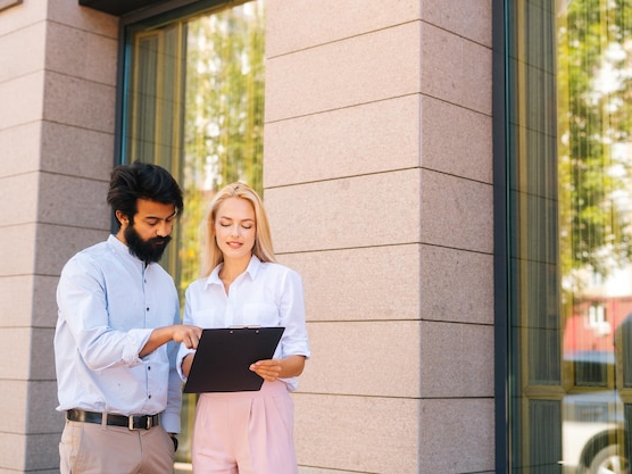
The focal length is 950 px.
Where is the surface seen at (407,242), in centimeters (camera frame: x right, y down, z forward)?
(56, 3, 583)

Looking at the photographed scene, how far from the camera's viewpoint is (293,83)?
262 inches

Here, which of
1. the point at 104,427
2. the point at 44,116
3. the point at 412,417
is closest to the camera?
the point at 104,427

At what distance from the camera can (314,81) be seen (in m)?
6.53

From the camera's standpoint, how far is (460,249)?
6077 mm

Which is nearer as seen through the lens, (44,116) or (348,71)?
(348,71)

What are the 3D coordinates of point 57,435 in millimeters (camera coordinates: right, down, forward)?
(-2294, 1765, 8390)

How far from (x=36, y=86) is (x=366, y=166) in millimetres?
3997

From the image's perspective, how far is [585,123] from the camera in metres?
6.12

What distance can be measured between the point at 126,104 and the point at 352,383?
4408mm

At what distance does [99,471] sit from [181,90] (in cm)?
538

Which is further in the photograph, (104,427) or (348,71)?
(348,71)

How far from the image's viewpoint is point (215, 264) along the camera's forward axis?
14.1 ft

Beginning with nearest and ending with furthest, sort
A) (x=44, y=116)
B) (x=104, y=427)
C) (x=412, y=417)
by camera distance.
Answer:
(x=104, y=427) → (x=412, y=417) → (x=44, y=116)

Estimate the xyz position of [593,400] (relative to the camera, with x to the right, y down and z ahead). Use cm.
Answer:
(171, 101, 585)

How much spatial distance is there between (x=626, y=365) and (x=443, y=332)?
3.63 ft

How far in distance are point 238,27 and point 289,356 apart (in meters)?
4.82

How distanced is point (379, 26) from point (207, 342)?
3200 mm

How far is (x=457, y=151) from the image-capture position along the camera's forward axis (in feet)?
20.2

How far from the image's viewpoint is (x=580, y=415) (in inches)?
233

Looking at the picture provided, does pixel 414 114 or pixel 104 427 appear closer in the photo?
pixel 104 427

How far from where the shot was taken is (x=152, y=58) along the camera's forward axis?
29.6 feet

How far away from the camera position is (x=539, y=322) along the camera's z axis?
6.16m
